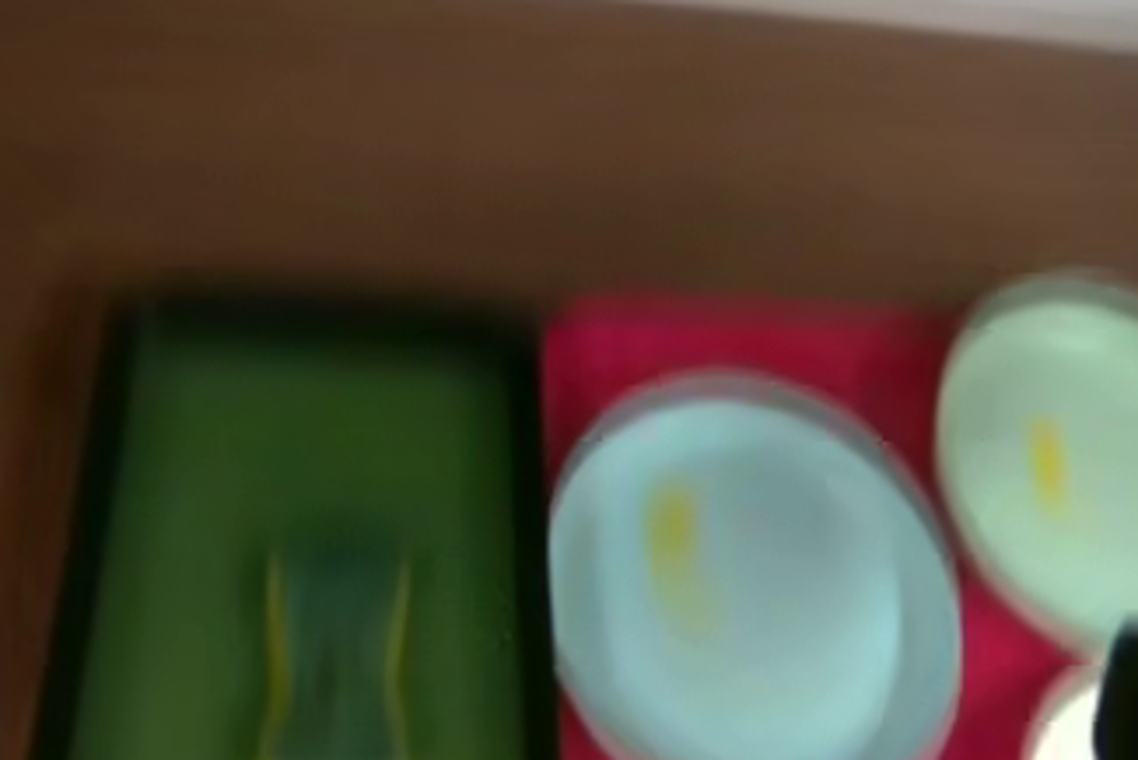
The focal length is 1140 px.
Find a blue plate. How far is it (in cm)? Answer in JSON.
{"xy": [751, 600], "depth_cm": 50.3}
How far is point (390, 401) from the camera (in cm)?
52.0
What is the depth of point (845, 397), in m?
0.574
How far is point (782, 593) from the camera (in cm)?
50.7
